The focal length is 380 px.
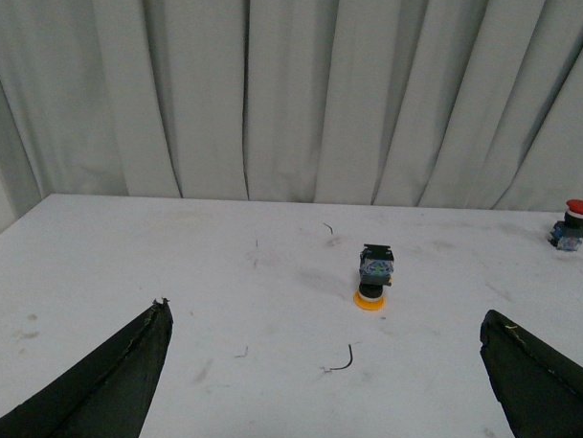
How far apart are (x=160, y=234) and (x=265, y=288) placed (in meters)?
0.210

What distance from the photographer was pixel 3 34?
532 mm

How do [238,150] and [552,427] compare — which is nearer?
[552,427]

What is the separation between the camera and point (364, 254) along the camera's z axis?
17.31 inches

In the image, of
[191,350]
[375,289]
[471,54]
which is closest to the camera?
[191,350]

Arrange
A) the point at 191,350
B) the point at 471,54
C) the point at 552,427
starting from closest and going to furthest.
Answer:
the point at 552,427
the point at 191,350
the point at 471,54

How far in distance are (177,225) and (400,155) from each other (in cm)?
38.2

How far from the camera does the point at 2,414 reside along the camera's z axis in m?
0.330

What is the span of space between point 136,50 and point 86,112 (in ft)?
0.497

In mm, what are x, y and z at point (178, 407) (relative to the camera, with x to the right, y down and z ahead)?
(-104, 173, 343)

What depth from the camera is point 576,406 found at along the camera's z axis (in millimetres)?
71

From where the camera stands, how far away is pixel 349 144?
61.4cm

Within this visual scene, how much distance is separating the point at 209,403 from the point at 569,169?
0.671 metres

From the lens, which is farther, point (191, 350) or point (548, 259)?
point (548, 259)

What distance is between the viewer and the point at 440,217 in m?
0.683

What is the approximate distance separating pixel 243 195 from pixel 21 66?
38.6 cm

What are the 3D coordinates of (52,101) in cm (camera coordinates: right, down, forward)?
(-37.1, -18.2, 58.4)

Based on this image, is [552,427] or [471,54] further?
[471,54]

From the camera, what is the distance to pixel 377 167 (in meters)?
0.646

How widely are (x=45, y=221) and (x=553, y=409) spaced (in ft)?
2.316

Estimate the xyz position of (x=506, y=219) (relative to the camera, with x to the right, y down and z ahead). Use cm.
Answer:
(38.7, 0.0, 68.6)

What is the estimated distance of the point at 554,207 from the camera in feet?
2.308

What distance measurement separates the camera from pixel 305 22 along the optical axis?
51.4 cm
